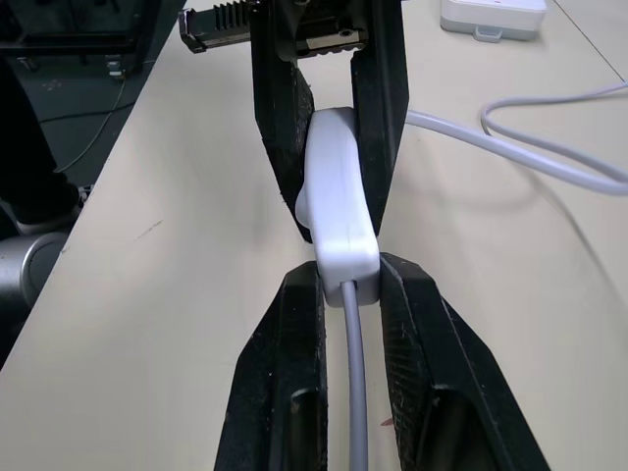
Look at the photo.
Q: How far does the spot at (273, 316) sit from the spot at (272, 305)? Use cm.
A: 0.3 cm
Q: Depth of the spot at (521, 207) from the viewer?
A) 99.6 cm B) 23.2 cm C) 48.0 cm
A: B)
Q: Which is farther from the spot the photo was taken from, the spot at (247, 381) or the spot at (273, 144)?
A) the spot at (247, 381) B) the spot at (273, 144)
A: B)
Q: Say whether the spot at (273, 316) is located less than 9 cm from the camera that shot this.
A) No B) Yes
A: B)
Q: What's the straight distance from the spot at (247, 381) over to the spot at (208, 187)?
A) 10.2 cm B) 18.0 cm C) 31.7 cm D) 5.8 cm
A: B)
